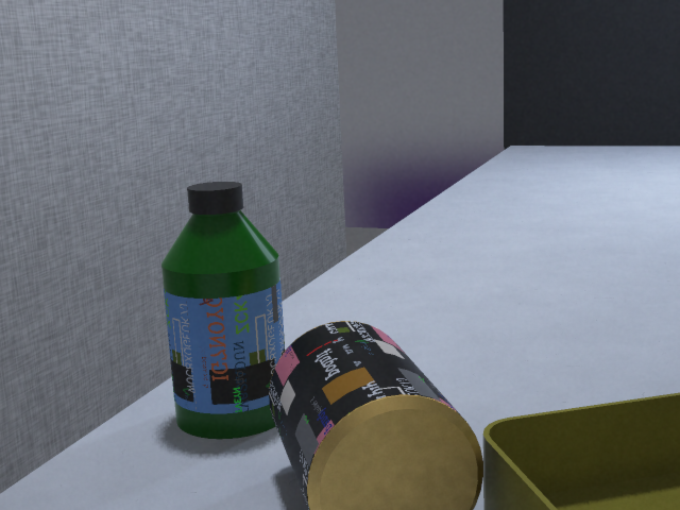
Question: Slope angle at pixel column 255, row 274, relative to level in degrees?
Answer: 90

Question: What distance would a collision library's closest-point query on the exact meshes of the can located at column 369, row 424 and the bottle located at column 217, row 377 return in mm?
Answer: 39

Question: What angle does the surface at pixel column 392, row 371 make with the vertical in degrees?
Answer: 78

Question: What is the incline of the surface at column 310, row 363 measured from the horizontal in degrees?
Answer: 35

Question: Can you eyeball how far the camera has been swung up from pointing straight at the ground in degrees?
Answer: 76

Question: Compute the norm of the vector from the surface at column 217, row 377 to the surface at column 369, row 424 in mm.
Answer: 159

